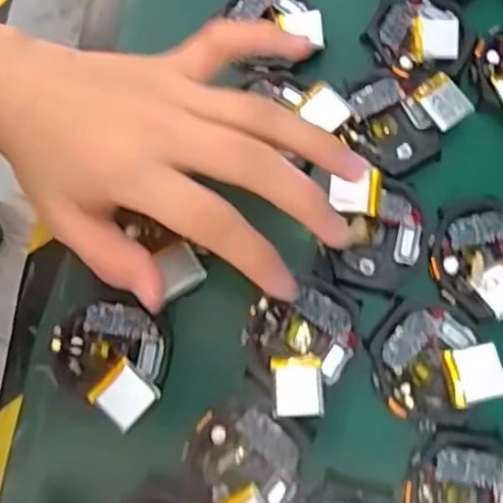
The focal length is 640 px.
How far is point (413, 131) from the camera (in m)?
0.298
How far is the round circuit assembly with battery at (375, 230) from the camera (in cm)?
28.9
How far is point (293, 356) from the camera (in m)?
0.267
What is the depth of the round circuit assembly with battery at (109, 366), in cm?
27.1
